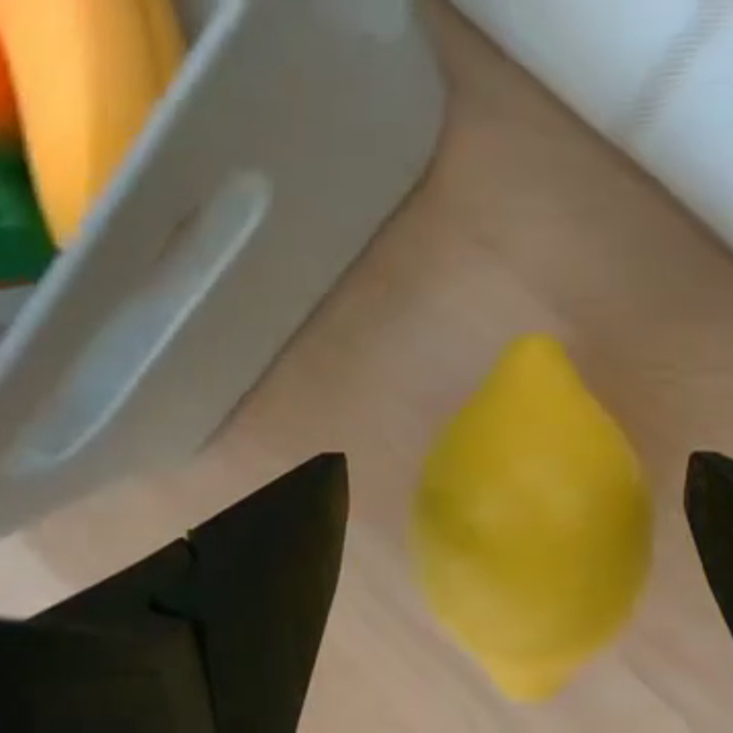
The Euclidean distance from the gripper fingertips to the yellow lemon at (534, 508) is 0.7cm.
